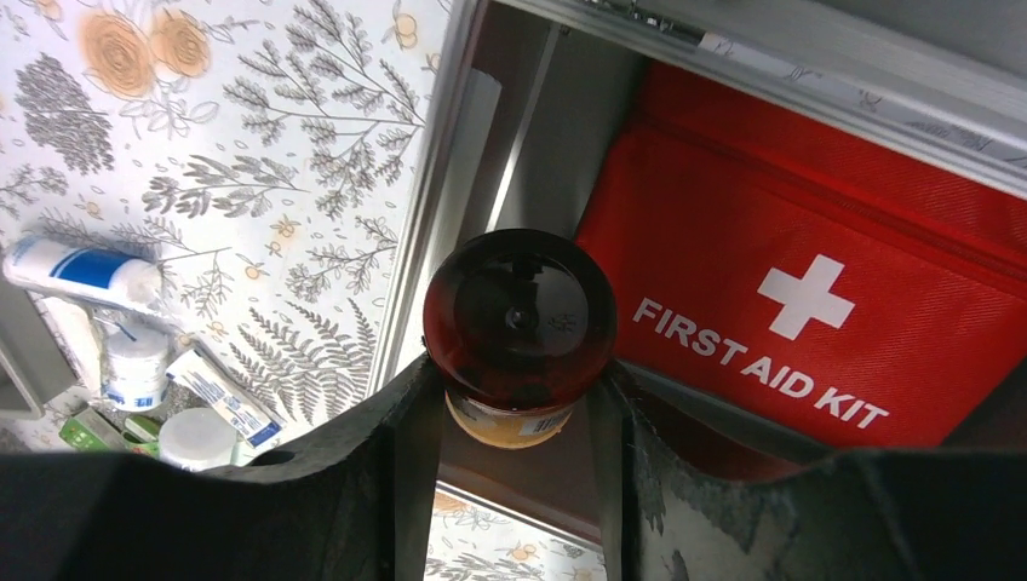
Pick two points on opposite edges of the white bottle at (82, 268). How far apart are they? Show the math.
Real size ≈ 2.9 cm
Endpoints: (77, 296), (87, 249)
Apparent size = √((87 − 77)² + (296 − 249)²) = 48 px
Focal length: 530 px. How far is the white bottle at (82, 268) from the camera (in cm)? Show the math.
Distance = focal length × real size ÷ apparent size = 530 × 2.9 ÷ 48 = 32.0 cm
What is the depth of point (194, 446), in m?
0.35
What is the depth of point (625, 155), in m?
0.21
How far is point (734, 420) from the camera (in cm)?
25.9
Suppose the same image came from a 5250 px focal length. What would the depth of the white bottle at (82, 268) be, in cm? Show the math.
Distance = focal length × real size ÷ apparent size = 5250 × 2.9 ÷ 48 = 317.2 cm
